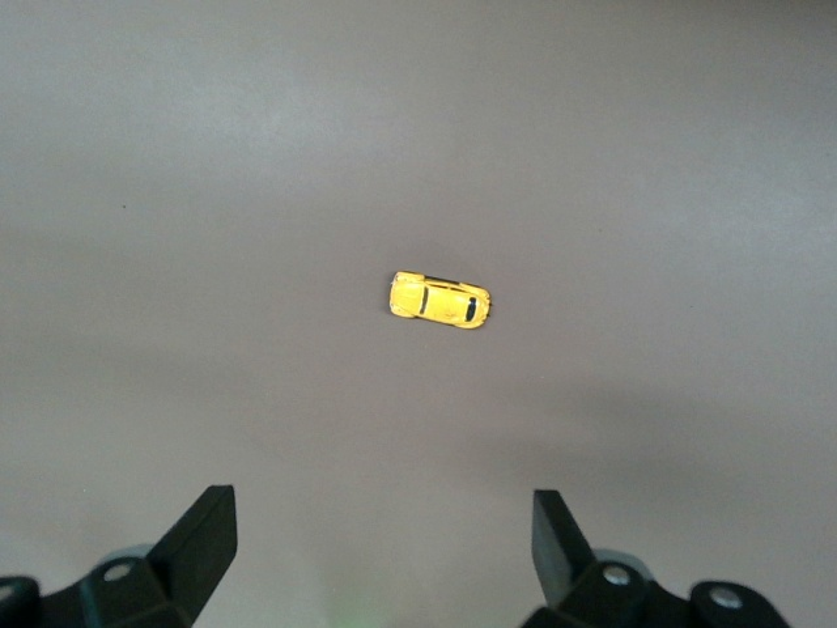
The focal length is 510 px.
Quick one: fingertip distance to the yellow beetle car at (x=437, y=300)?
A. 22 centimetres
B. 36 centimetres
B.
